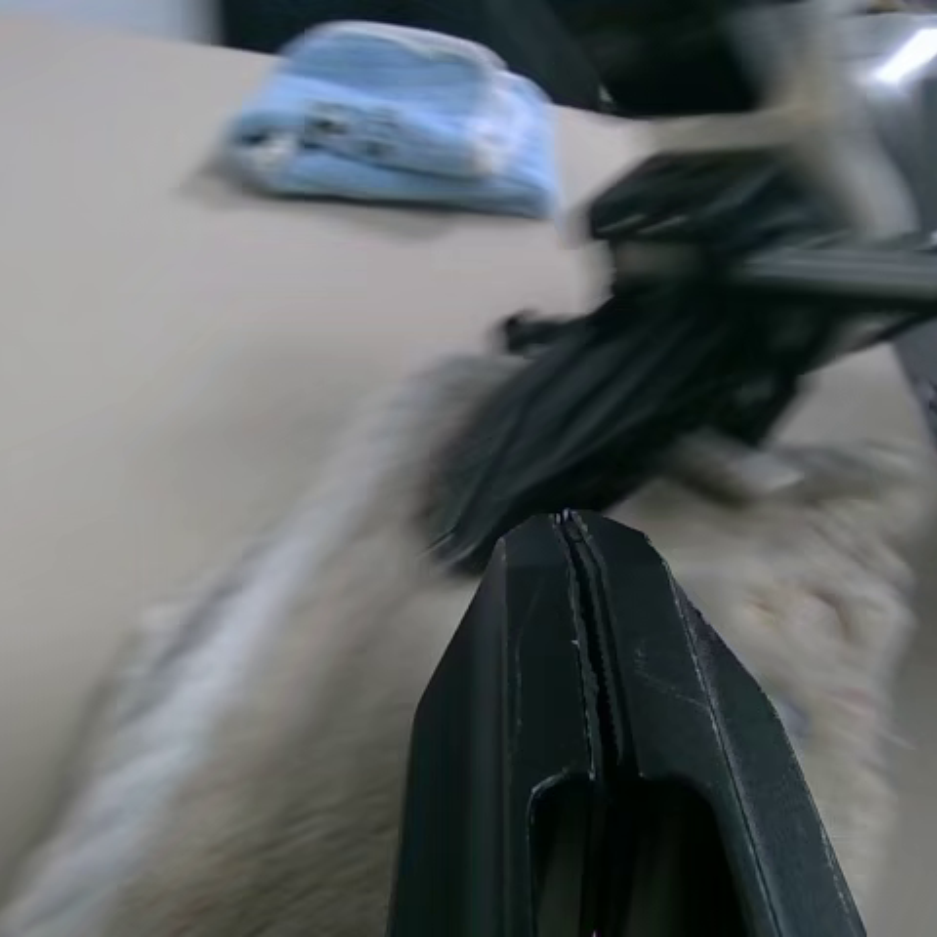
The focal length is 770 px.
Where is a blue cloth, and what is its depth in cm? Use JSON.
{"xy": [371, 112], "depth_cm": 36.1}
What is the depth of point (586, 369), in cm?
14.6
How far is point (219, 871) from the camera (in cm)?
9.2
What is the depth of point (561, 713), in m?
0.061
